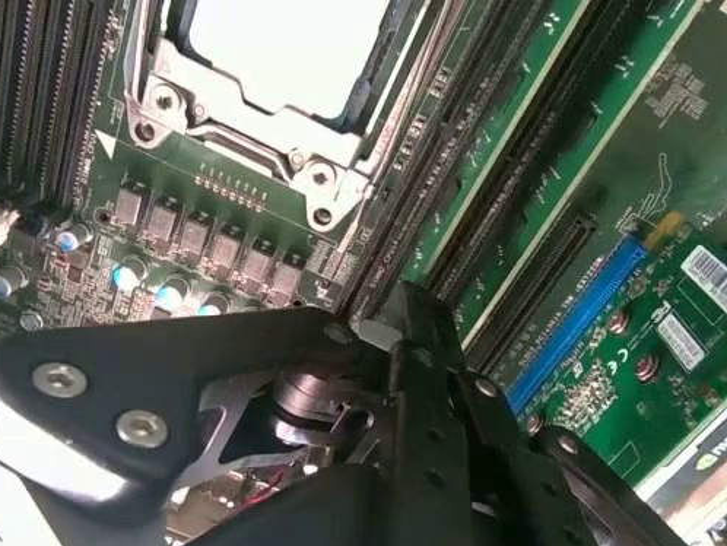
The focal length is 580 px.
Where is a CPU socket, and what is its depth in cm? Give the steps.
Location: (299, 91)
Edge pixels: (129, 116), (403, 116)
Span in the image = 403 - 129 = 274 px
Physical span ≈ 7.8 cm
Depth = focal length × physical span / span in the image = 580 × 7.8 / 274 = 16.5 cm
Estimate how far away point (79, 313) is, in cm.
20.1
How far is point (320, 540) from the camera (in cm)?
7.5
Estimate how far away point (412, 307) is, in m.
0.151
